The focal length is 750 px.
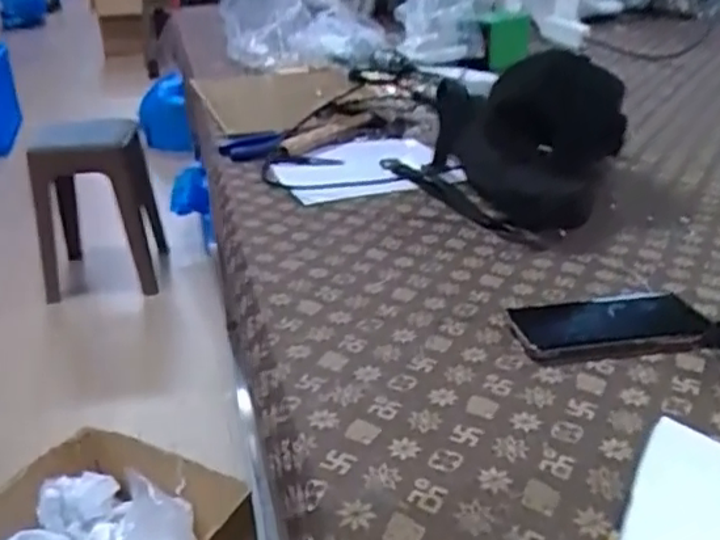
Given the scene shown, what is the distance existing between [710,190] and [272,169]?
0.566 m

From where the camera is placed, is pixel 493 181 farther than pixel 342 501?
Yes

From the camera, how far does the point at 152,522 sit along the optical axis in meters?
1.021

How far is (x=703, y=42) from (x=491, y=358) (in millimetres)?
1438

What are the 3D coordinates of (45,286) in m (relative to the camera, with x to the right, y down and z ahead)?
(-1.080, 0.056, 2.589)

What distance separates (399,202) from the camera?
93.9 centimetres

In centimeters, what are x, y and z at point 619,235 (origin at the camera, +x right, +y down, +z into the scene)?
(28.9, -3.9, 83.9)

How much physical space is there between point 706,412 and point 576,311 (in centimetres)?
15.1

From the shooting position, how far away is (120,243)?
279.1 cm

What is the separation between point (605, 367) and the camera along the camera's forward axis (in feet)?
1.952

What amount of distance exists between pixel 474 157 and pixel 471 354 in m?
0.388

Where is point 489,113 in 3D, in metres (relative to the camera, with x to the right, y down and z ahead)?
(0.159, -0.192, 0.924)

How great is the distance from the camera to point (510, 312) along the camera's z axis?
0.672m

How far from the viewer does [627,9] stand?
85.73 inches

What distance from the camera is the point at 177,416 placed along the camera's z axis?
1.949 m

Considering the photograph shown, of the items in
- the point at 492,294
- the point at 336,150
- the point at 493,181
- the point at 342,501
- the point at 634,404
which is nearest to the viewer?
the point at 342,501

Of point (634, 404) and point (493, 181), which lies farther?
point (493, 181)

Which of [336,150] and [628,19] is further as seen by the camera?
[628,19]

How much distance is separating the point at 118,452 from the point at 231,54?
1088 mm

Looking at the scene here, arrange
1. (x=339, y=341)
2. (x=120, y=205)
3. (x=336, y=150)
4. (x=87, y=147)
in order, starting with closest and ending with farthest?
(x=339, y=341), (x=336, y=150), (x=87, y=147), (x=120, y=205)

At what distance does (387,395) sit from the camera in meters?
0.566

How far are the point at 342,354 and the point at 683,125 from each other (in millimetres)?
866

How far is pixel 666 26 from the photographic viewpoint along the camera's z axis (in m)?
2.054
